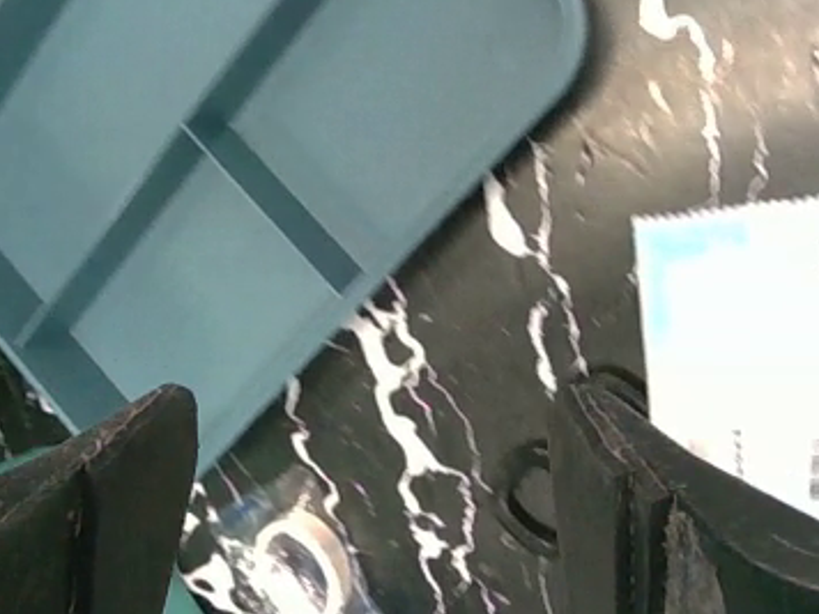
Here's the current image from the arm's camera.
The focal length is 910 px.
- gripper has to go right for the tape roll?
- no
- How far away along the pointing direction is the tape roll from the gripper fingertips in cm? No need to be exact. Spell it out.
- four centimetres
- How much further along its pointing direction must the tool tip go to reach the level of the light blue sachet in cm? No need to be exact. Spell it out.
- six centimetres
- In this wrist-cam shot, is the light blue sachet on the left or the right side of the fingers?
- right
